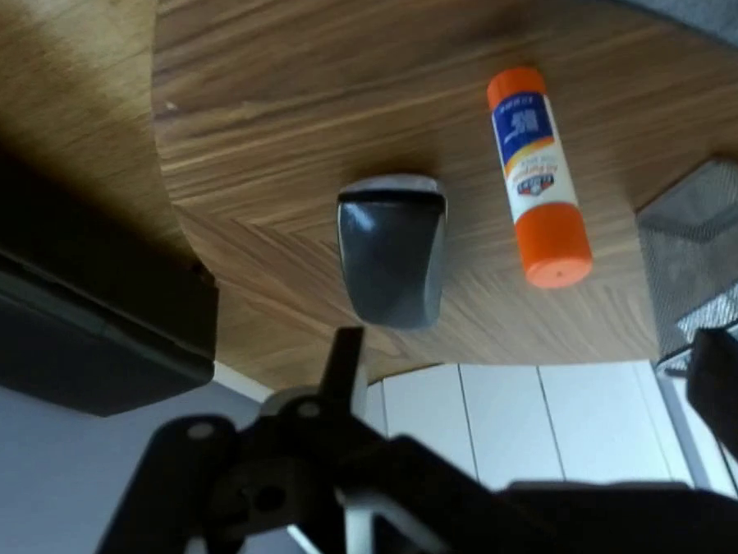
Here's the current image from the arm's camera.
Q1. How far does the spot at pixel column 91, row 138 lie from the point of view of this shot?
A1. The distance between the lens and the spot at pixel column 91, row 138 is 1.51 m.

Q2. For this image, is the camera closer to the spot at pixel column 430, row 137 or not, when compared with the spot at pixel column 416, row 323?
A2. yes

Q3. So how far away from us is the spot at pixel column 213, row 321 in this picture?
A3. Along the camera's viewing axis, the spot at pixel column 213, row 321 is 2.05 m out.

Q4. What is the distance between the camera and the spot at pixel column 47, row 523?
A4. The depth at the spot at pixel column 47, row 523 is 1.89 m.

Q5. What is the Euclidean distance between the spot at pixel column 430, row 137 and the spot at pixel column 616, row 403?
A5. In the real scene, the spot at pixel column 430, row 137 and the spot at pixel column 616, row 403 are separated by 2.73 m, point to point.

